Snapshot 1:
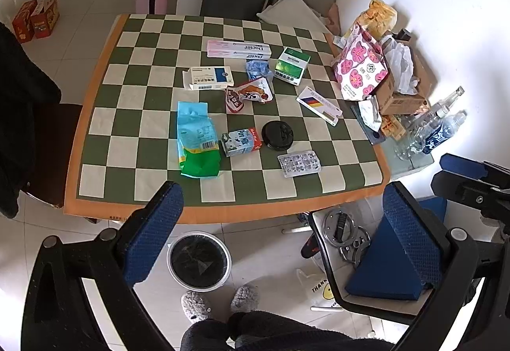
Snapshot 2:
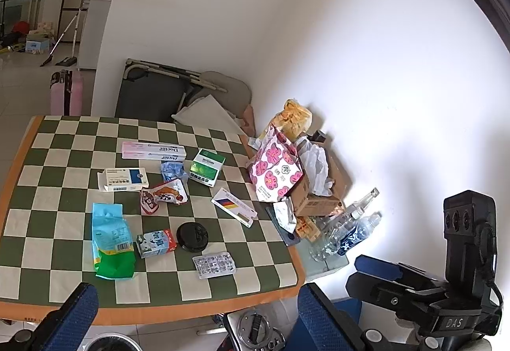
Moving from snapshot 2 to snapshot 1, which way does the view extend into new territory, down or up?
down
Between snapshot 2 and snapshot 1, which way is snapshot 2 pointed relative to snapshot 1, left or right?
right
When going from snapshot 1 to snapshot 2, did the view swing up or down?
up
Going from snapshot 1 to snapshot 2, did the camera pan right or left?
right
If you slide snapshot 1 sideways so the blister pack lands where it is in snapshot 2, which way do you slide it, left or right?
left
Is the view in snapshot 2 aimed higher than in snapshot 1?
yes
